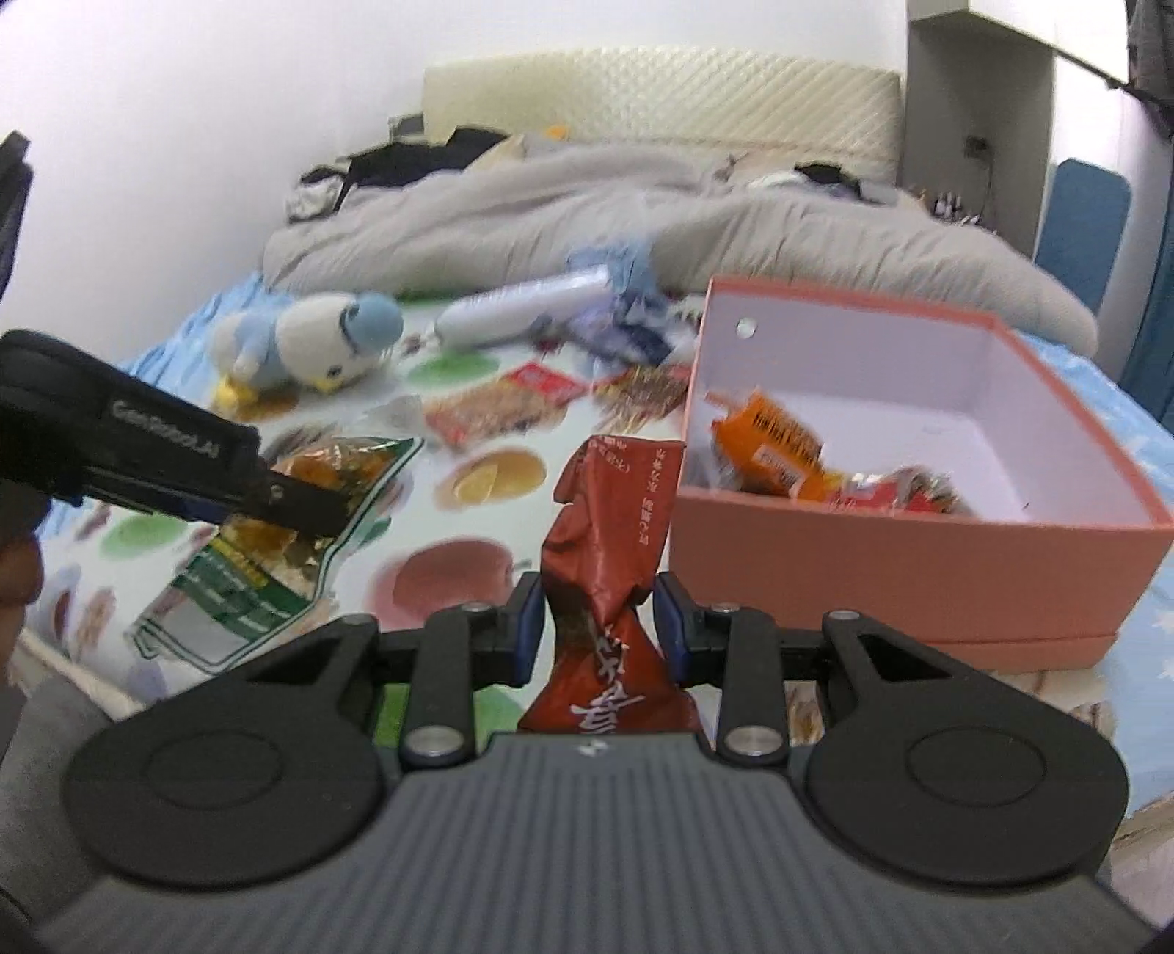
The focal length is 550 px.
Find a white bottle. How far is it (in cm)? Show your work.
Position in the image: (507, 312)
Edges: (434, 330), (613, 290)
Size in pixels = sqrt((613 - 434)^2 + (330 - 290)^2) = 183 px
Physical size: about 22.1 cm
Distance = focal length * physical size / size in pixels = 550 * 22.1 / 183 = 66.4 cm
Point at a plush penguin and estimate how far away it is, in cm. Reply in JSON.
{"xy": [320, 343], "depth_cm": 53.2}
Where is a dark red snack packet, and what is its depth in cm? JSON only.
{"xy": [617, 488], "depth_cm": 14.6}
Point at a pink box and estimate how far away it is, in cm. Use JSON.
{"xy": [1033, 584], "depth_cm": 20.4}
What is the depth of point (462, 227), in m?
0.796
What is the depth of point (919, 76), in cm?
139.3
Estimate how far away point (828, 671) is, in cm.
8.0
